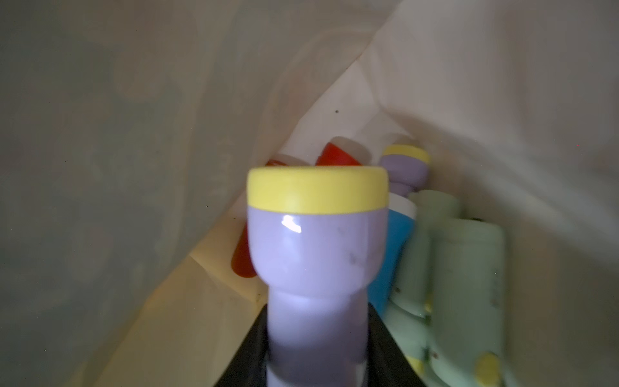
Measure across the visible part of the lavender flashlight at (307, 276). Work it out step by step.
Physical size ≈ 3.8 cm
Opposite edges: (259, 276), (375, 276)
Apparent size = 375 - 259 = 116 px
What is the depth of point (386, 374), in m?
0.064
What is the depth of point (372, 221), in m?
0.066
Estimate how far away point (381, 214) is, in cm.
6.9
